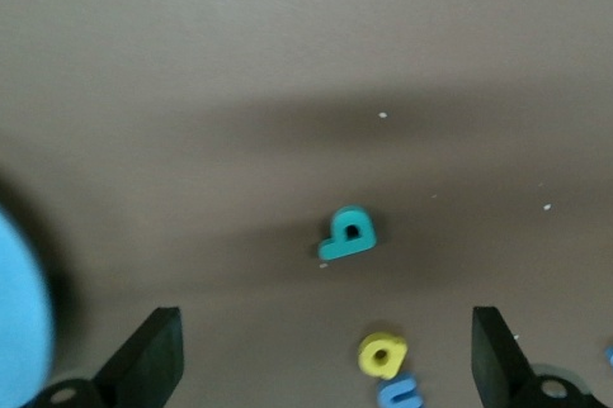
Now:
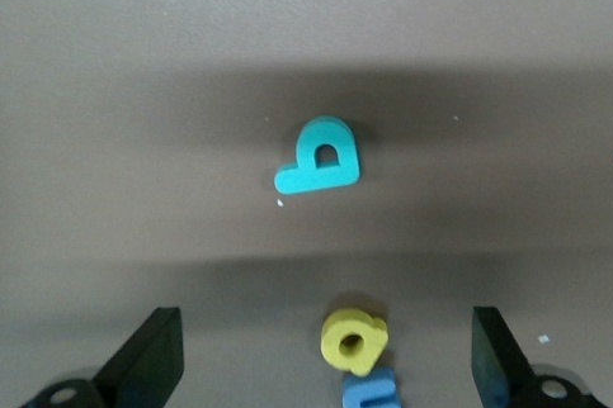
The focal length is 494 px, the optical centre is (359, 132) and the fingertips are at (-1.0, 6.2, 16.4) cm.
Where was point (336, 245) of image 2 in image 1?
[364, 289]
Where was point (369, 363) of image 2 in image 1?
[395, 369]
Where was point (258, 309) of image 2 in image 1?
[313, 340]
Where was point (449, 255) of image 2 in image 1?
[444, 286]
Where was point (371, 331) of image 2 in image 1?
[395, 346]
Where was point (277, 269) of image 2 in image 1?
[324, 311]
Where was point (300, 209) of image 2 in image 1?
[337, 269]
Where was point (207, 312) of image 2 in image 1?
[277, 346]
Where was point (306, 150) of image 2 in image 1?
[338, 229]
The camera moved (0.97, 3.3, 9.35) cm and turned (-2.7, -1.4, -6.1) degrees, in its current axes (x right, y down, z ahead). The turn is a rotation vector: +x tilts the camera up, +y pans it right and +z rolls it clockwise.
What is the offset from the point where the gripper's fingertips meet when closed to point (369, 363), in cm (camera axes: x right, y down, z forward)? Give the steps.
In image 1: (395, 369)
Lens distortion: small, but there's too little parallax to triangulate reliably
Depth by eye ≈ 20.5 cm
Right of the camera = (x - centre x) × depth / focal length = (369 - 359) × 20.5 / 494 = 0.4 cm
Down from the camera = (y - centre y) × depth / focal length = (363 - 132) × 20.5 / 494 = 9.6 cm
From the fingertips = (right, down, depth) - fingertips = (0.4, 9.6, 20.5) - (-1.0, 6.2, 16.4) = (1.4, 3.4, 4.1) cm
Between the fingers? no
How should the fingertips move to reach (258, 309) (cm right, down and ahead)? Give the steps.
In image 1: (313, 340)
Lens distortion: small
With the camera's turn undone = (313, 340) rotated by (2.7, 1.4, 6.1) degrees = (306, 307)
Parallax in x = 306 - 258 = 48 px
Pixels from centre = 306 - 359 = -53 px
Depth = (focal length × move right - pixels from centre × move ahead) / parallax = (494 × 0.97 - (-53) × 9.35) / 48 = (479.18 - (-495.55)) / 48 = 974.73 / 48 = 20.3 cm
Right of the camera = (x - centre x) × depth / focal length = (258 - 359) × 20.3 / 494 = -4.2 cm
Down from the camera = (y - centre y) × depth / focal length = (309 - 132) × 20.3 / 494 = 7.3 cm
From the fingertips = (right, down, depth) - fingertips = (-4.2, 7.3, 20.3) - (-1.0, 6.2, 16.4) = (-3.2, 1.1, 3.9) cm
Between the fingers? no
